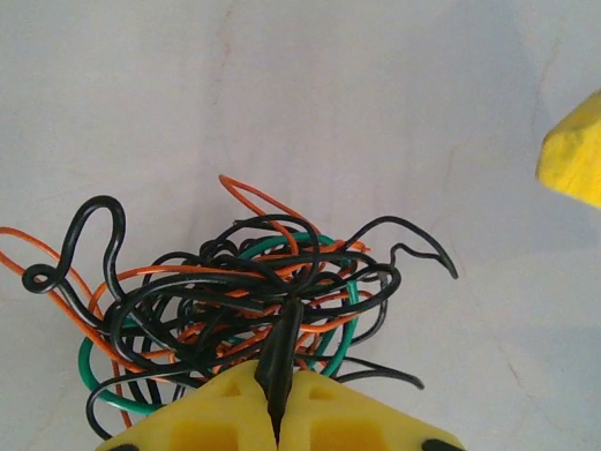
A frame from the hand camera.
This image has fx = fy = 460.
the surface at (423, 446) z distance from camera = 64mm
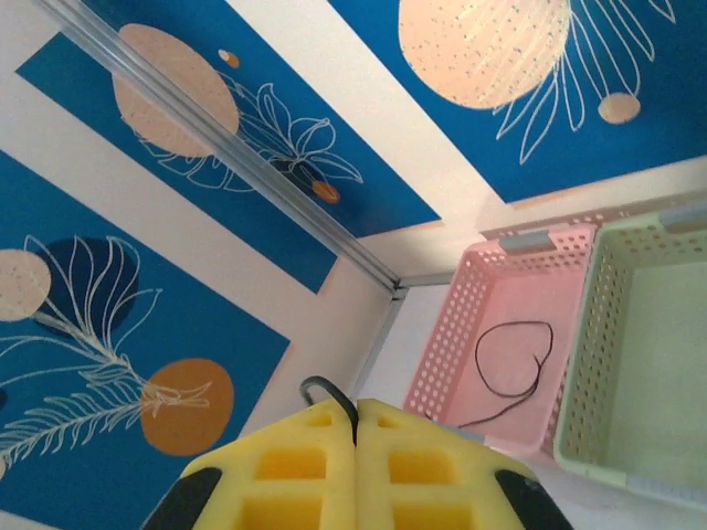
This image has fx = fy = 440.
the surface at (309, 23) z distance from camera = 507mm
